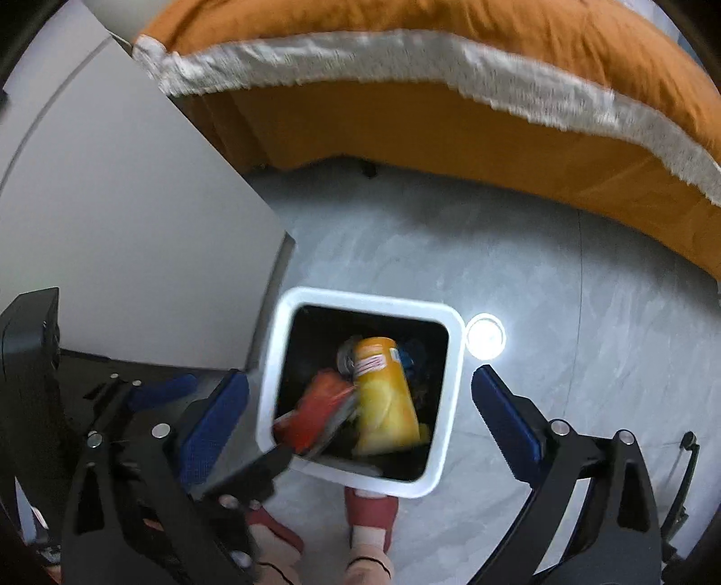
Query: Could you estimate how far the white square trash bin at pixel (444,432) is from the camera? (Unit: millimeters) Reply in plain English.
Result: That's 242mm.
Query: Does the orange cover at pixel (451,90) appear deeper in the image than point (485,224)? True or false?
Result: false
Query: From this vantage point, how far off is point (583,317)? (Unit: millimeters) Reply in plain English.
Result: Approximately 477mm.
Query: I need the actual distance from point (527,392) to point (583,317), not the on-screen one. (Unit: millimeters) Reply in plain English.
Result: ~220mm
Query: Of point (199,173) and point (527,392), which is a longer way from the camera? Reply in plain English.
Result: Point (527,392), by depth.
